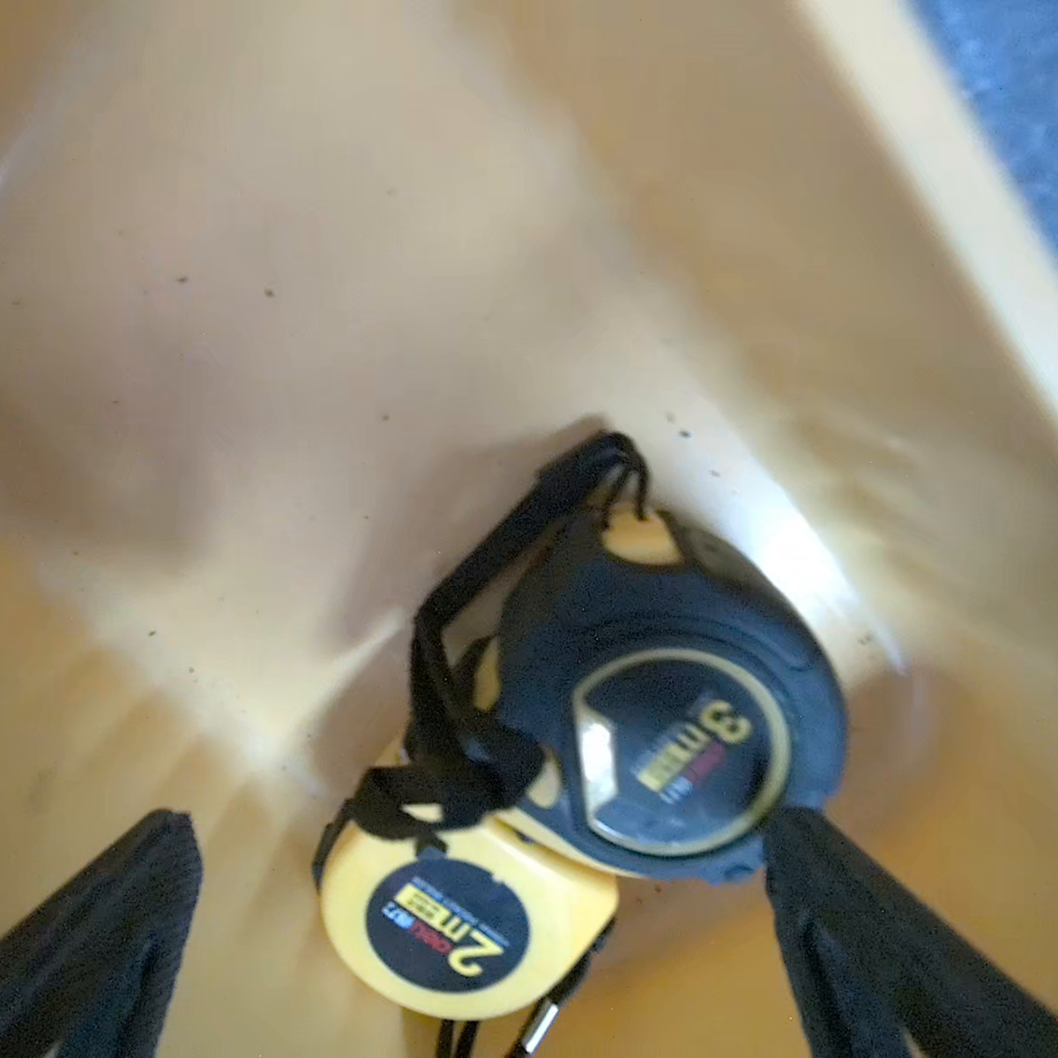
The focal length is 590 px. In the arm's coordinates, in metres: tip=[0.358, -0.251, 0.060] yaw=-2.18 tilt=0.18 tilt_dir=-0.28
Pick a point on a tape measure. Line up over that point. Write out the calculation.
Tape measure: pixel (615, 733)
Where the gripper would land: (467, 799)
Gap right in the image ≈ 0.025 m
Gap up in the image ≈ 0.014 m
Image right, in the arm's axes = (cos(yaw), sin(yaw)) = (cos(-2.18), sin(-2.18)) = (-0.572, -0.820)
Image up, in the arm's axes = (-sin(yaw), cos(yaw)) = (0.820, -0.572)
Move = gap right · image right + gap up · image up = 0.025 · (-0.572, -0.820) + 0.014 · (0.820, -0.572) = (-0.003, -0.029) m
Target = tip + move = (0.358, -0.251) + (-0.003, -0.029) = (0.355, -0.280) m
Distance to move = √((-0.003)² + (-0.029)²) = 0.029 m
Already lined up (within 0.02 m)? 0.029 ≥ 0.02, so no
